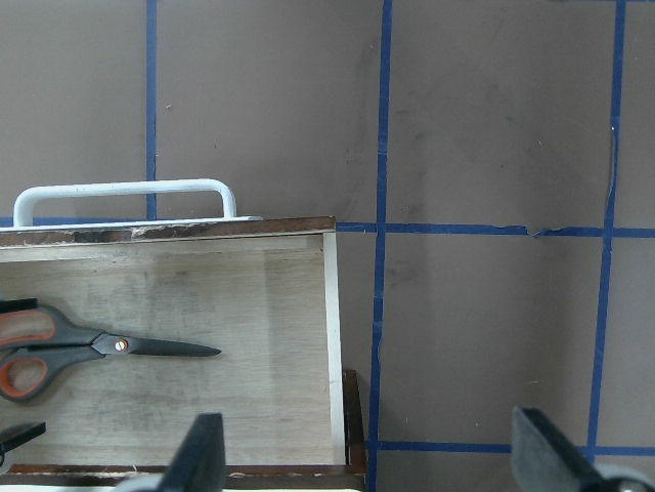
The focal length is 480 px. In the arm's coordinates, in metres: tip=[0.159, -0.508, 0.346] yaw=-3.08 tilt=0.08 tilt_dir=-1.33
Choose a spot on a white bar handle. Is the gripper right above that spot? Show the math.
White bar handle: at (31, 197)
Where the gripper would land: (349, 294)
Error right in the image ≈ -0.239 m
Error up in the image ≈ 0.098 m
Image right, in the arm's axes = (cos(yaw), sin(yaw)) = (cos(-3.08), sin(-3.08)) = (-0.998, -0.062)
Image up, in the arm's axes = (-sin(yaw), cos(yaw)) = (0.062, -0.998)
Move = error right × image right + error up × image up = -0.239 × (-0.998, -0.062) + 0.098 × (0.062, -0.998) = (0.245, -0.083) m
Target = tip + move = (0.159, -0.508) + (0.245, -0.083) = (0.404, -0.591) m
Length of the move = √(0.245² + (-0.083)²) = 0.259 m
Lined up (within 0.02 m)? 0.259 ≥ 0.02, so no
